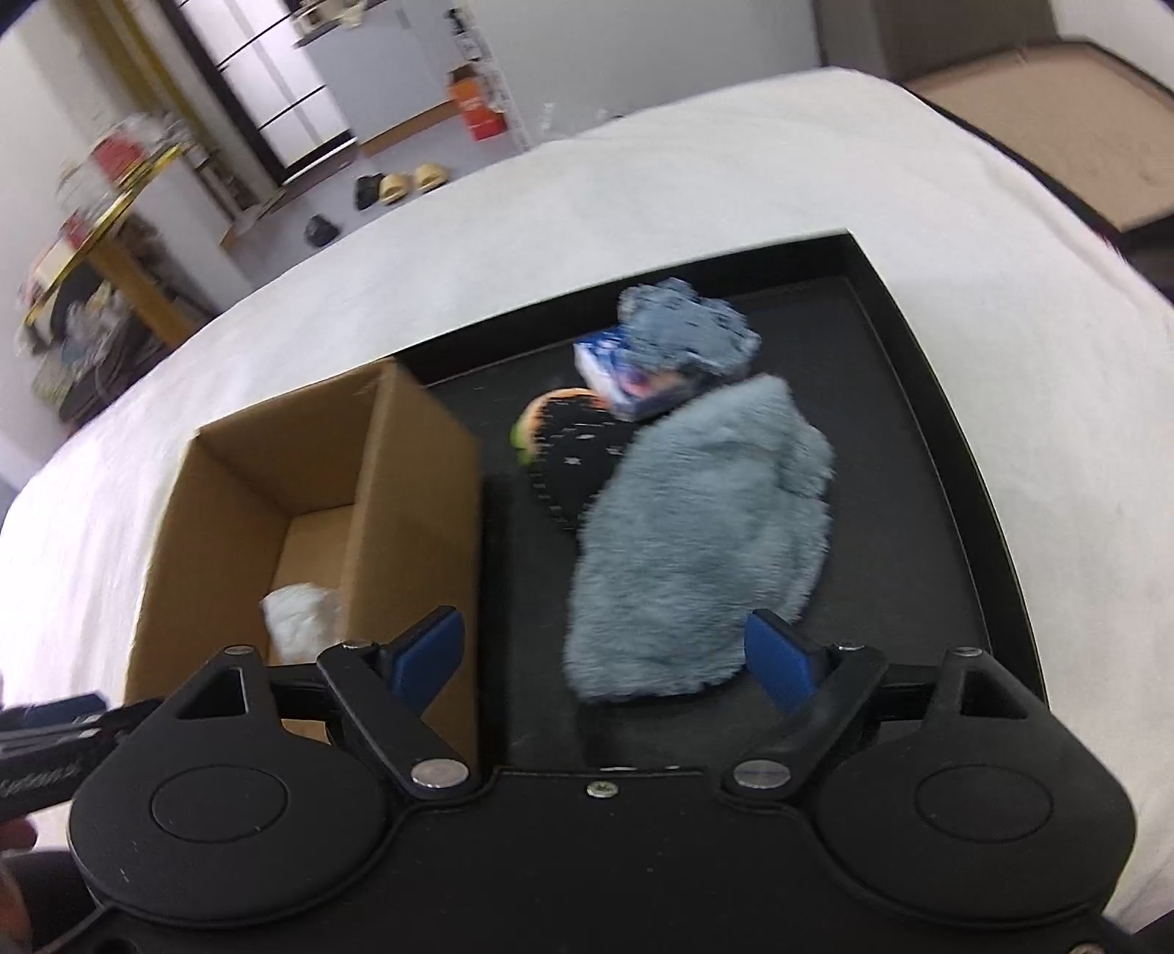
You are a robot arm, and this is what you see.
> To slip past the cardboard box at <340, 448> without contact, should the gripper travel along the right or left part of the frame?
Options: left | right
right
> For a person standing where the camera is and facing the same way, which hand, left or right, is nearer to the black tray at <919, 574>?
Options: left | right
right
